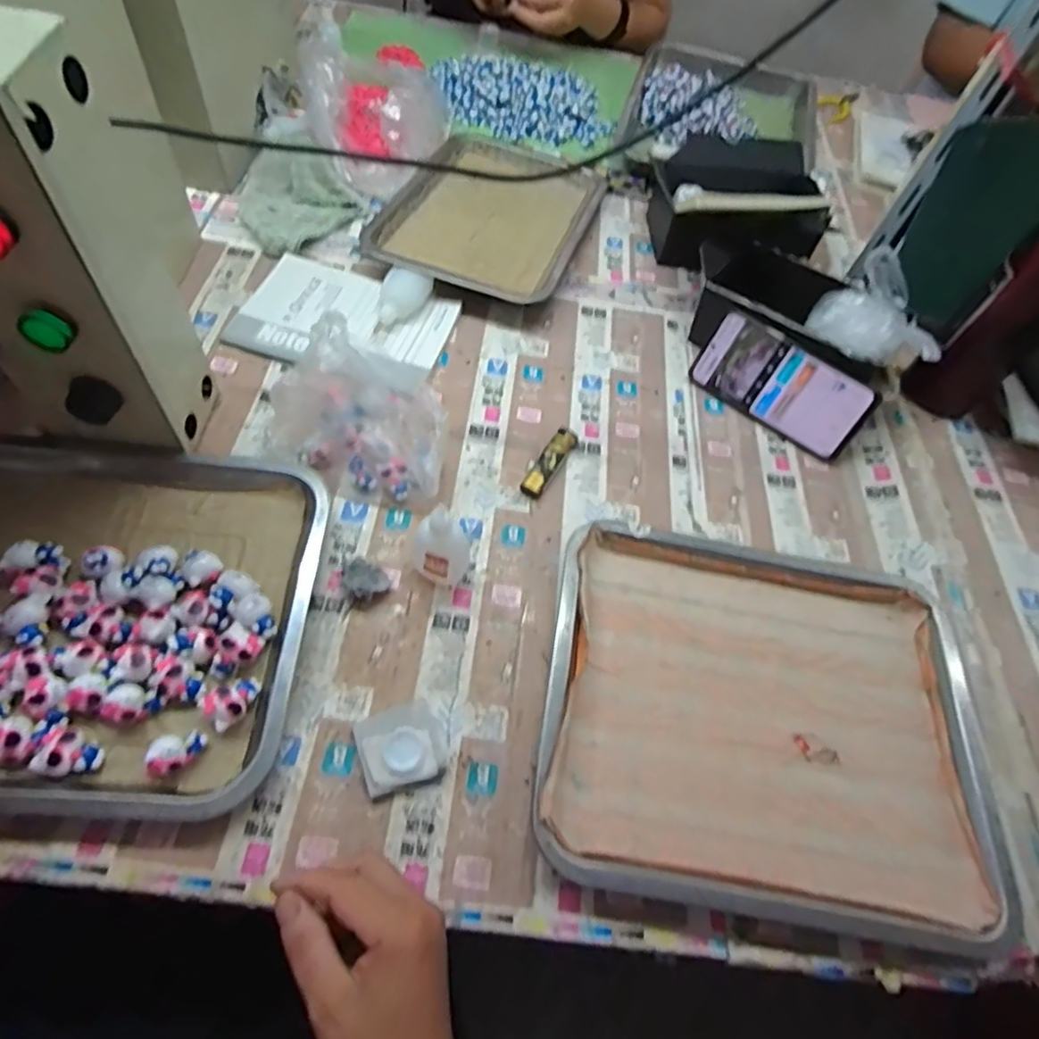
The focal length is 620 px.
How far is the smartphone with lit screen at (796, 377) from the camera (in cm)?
60.4
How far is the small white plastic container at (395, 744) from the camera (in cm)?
41.1
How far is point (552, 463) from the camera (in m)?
0.551
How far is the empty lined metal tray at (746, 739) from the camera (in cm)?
45.1
